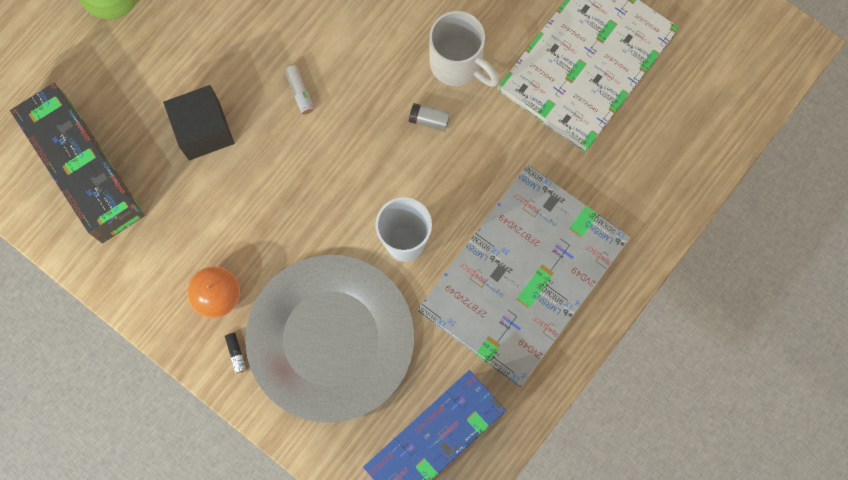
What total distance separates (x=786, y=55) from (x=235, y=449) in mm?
1255

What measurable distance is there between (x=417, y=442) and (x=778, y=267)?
1.179 metres

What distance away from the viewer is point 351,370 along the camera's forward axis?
1476 mm

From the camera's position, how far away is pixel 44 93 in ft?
4.895

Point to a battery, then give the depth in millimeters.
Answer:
[235,353], 1472 millimeters

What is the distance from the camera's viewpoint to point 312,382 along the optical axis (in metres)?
1.474

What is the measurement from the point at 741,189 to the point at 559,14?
91.9 cm

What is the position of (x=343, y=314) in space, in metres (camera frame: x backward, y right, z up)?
(-1.492, -0.103, -0.095)

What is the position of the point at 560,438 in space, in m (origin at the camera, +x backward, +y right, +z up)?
(-2.230, 0.261, -0.379)

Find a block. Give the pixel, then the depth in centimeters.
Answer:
[198, 122], 148.5 centimeters

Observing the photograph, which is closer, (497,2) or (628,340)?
(497,2)

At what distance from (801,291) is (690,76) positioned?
0.881 meters

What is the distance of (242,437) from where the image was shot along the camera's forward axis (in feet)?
7.333

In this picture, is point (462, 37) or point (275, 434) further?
point (462, 37)

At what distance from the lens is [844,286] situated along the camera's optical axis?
7.509 ft

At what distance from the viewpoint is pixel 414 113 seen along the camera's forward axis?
5.006 ft

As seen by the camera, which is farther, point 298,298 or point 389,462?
point 298,298

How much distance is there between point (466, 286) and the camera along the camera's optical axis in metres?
1.477

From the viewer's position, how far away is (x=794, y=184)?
7.655ft
